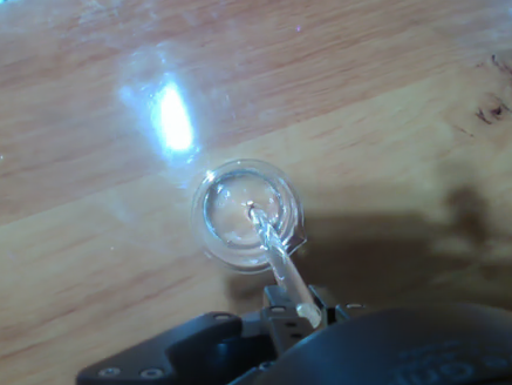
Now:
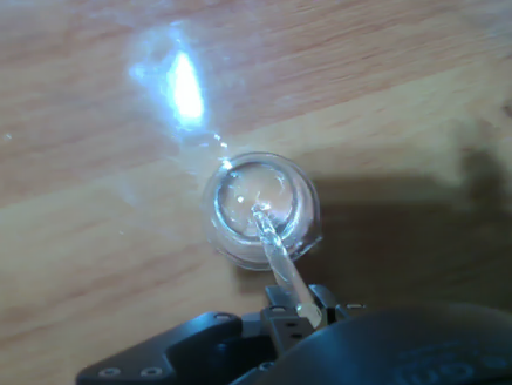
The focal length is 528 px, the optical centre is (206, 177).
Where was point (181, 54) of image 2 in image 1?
[167, 74]
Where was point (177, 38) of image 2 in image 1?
[163, 58]
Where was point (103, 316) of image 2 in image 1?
[96, 332]
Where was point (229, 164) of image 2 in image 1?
[216, 173]
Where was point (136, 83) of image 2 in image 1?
[124, 102]
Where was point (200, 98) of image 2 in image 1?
[187, 115]
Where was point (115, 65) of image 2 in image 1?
[103, 85]
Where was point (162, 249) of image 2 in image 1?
[153, 263]
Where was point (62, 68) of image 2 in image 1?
[53, 90]
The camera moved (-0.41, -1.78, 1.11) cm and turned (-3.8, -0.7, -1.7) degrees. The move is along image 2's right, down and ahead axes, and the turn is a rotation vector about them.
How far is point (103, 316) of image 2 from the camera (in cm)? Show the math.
Same point in image 1: (96, 332)
Lens distortion: small
Without the rotation = (96, 332) rotated by (3.8, 0.7, 1.7) degrees = (101, 291)
Disparity in y = 291 − 316 = -25 px
Pixels from centre = 291 − 177 = 114 px
Depth = (focal length × move down − pixels from centre × move ahead) ÷ disparity = (528 × (-1.78) − 114 × 1.11) ÷ (-25) = (-939.84 − 126.54) ÷ (-25) = -1066.38 ÷ (-25) = 42.7 cm
